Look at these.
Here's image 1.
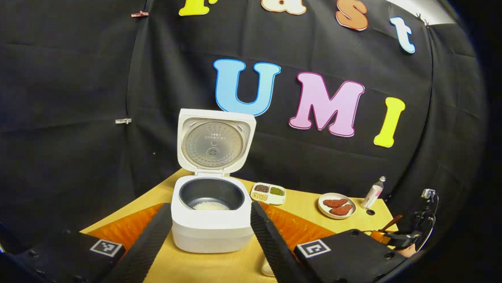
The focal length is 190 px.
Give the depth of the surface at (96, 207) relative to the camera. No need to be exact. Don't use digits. Seventy-four centimetres
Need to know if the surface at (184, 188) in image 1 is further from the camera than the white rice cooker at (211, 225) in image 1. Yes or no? Yes
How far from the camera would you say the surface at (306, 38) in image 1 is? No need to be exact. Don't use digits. Seventy-three centimetres
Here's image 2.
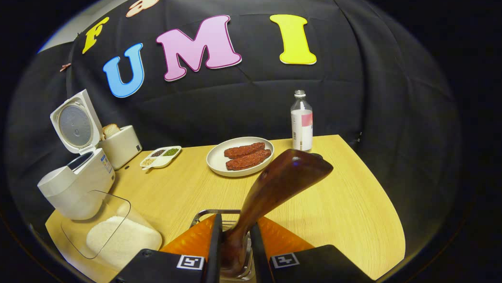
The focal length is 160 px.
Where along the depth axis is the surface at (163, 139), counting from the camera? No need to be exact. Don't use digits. Seventy-one centimetres
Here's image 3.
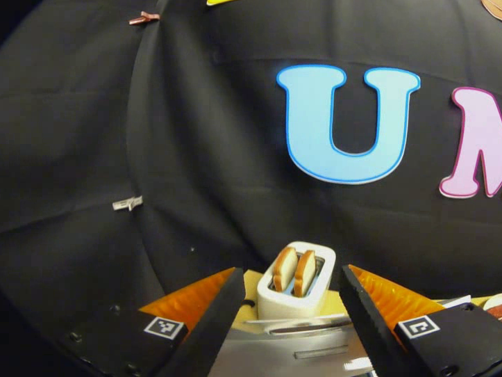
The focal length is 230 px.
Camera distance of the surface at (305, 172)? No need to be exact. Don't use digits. Fifty centimetres
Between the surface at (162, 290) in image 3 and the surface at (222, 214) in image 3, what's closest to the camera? The surface at (222, 214) in image 3
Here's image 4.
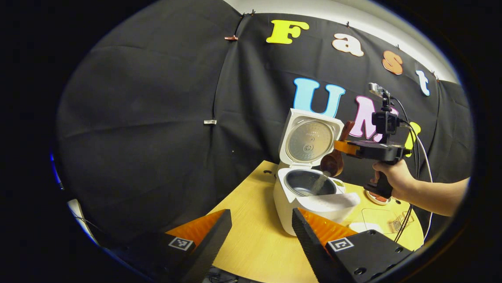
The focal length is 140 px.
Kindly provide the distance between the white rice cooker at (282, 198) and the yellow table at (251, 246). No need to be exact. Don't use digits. Twenty-one centimetres
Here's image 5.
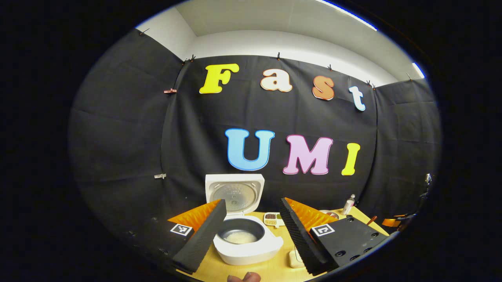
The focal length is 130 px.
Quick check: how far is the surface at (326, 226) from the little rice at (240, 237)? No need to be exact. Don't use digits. Fifty-nine centimetres
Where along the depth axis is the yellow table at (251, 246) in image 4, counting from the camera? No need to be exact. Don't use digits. Thirty-one centimetres
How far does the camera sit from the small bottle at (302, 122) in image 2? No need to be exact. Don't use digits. Thirty-nine centimetres
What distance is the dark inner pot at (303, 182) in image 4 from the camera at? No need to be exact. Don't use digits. Fifty-seven centimetres
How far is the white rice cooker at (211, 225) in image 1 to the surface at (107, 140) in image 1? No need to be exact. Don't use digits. Eighty-four centimetres
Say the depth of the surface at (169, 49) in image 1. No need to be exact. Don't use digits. Seventy-eight centimetres
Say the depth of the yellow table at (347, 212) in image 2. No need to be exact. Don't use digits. Twenty-one centimetres
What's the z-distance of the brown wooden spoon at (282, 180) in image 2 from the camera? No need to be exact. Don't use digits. Eight centimetres
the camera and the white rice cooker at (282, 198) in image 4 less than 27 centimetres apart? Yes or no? No
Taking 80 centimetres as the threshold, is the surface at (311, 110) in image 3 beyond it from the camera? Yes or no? No
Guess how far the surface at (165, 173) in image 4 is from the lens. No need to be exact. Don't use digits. Sixty-nine centimetres
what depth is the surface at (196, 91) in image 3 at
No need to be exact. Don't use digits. Fifty-four centimetres
